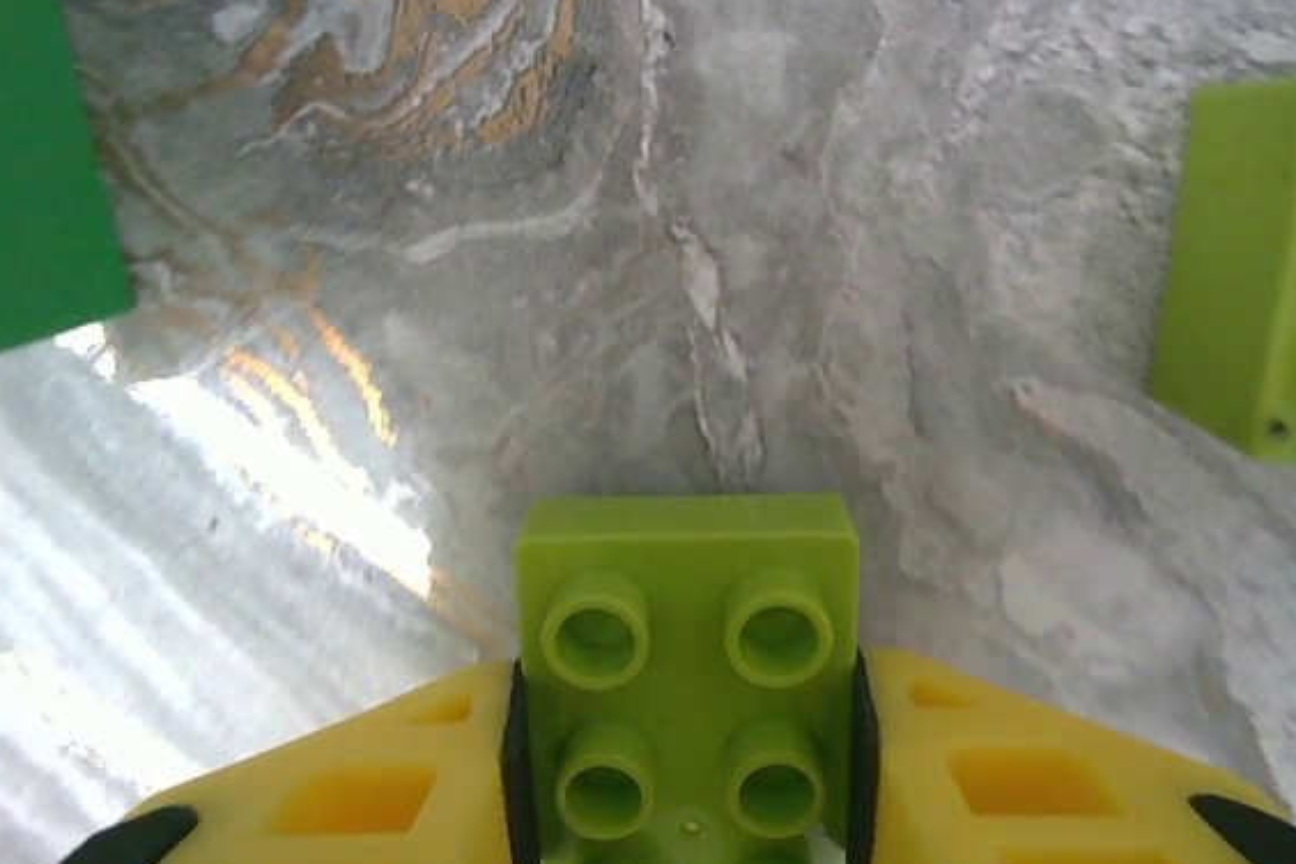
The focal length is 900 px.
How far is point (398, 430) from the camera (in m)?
0.095
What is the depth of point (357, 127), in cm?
8.8
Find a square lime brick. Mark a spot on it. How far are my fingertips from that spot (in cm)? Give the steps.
Where the fingertips would meet: pixel (688, 703), depth ~ 9.3 cm
Square lime brick: pixel (1285, 315), depth ~ 7.2 cm
Forward = object depth - fingertip depth = 7.2 - 9.3 = -2.1 cm
Right of the fingertips ~ 4.8 cm
Down from the fingertips ~ -3.9 cm
Total distance = sqrt(forward**2 + right**2 + down**2) = sqrt((-2.1)**2 + 4.8**2 + (-3.9)**2) = 6.5 cm
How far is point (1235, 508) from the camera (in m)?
0.096
